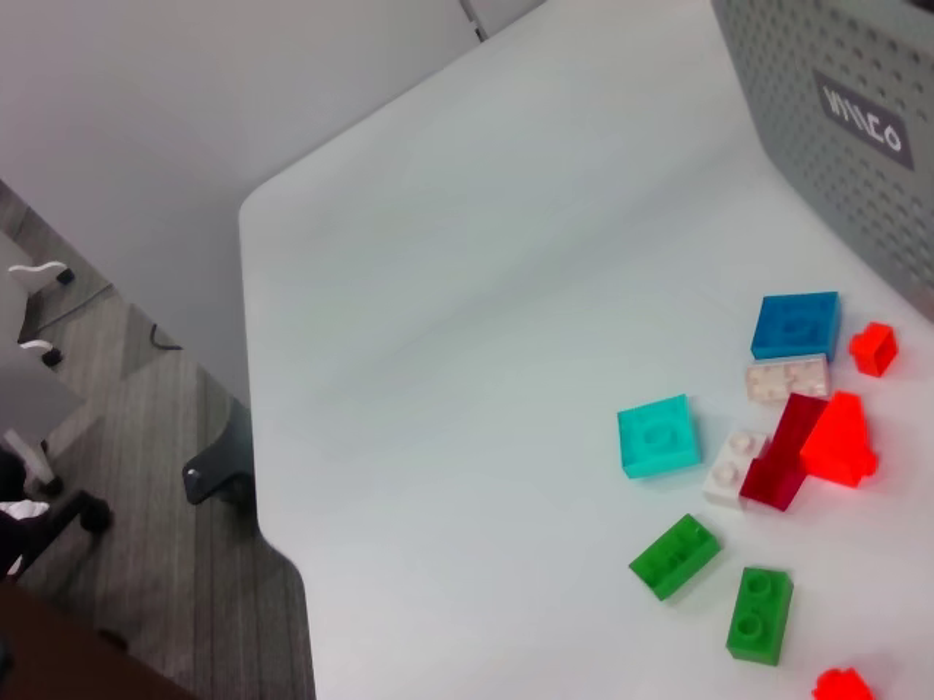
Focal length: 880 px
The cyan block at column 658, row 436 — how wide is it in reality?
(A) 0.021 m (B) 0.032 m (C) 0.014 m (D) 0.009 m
B
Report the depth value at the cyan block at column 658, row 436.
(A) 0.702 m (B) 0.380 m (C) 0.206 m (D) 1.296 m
B
